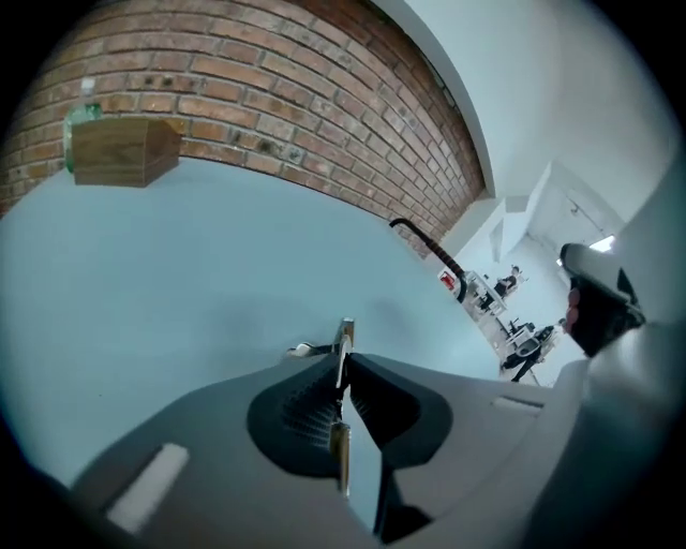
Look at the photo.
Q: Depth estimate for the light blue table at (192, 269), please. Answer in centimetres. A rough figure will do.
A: I'd estimate 13 cm.
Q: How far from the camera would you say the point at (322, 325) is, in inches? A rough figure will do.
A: Estimated at 7 in.
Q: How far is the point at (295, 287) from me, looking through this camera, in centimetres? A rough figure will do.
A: Estimated at 20 cm.
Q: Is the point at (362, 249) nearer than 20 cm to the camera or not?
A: no
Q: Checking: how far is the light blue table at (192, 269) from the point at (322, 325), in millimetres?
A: About 157 mm, straight-line.
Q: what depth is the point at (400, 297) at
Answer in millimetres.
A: 320 mm from the camera.
